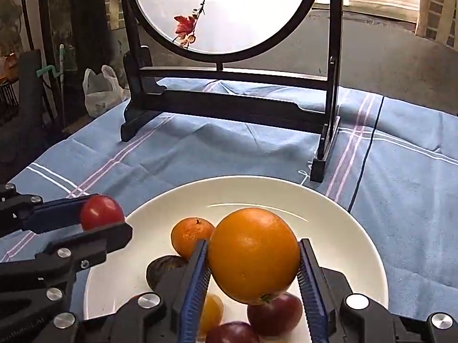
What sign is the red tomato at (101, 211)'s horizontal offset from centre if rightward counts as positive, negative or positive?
negative
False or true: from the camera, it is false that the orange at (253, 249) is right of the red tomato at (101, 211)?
false
